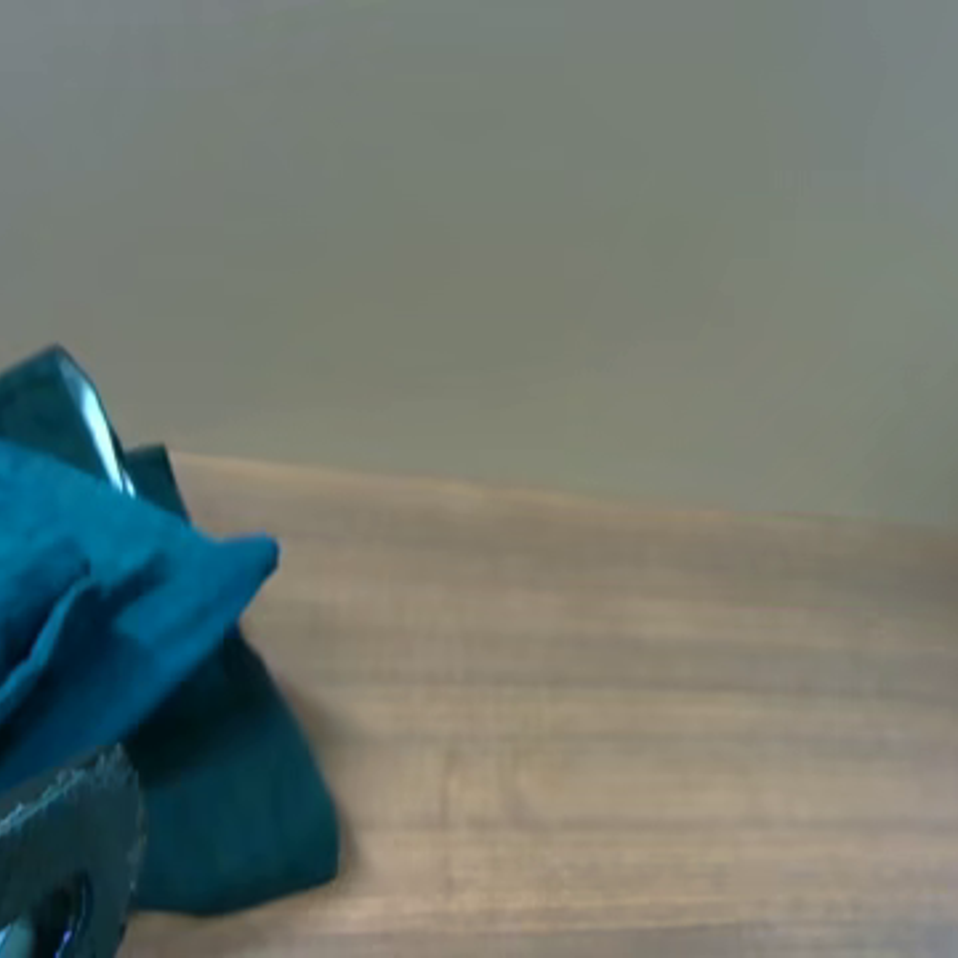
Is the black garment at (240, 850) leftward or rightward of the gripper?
Left.
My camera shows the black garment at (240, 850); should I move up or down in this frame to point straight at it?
Down.
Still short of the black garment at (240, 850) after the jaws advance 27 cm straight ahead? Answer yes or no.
No.
